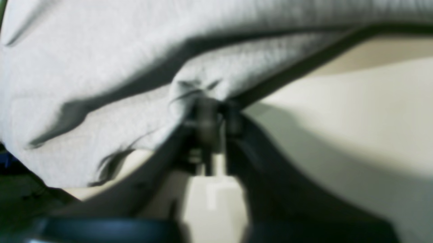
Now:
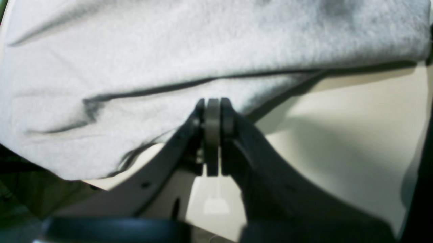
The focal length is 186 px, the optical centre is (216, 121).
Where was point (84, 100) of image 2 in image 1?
[66, 102]
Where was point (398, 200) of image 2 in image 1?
out of view
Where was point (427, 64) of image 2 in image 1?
out of view
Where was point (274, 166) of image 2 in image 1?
on the gripper
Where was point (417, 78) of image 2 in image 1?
out of view
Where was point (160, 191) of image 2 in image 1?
on the gripper
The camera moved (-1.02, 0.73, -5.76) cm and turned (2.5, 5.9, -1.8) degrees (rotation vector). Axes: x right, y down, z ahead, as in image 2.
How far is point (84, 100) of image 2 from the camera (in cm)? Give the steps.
In image 1: (66, 102)
Lens distortion: small
Corrected for the turn = (66, 102) rotated by (-2.5, -5.9, 1.8) degrees = (33, 103)
Disparity in x = 33 - 84 = -51 px
Pixels from centre = 33 - 216 = -183 px
Depth = (focal length * move right - pixels from centre * move ahead) / disparity = (186 * (-1.02) - (-183) * (-5.76)) / (-51) = (-189.72 - 1054.08) / (-51) = -1243.8 / (-51) = 24.4 cm
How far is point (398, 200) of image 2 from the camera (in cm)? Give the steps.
In image 1: out of view, so can't triangulate
Depth ~ 13.2 cm
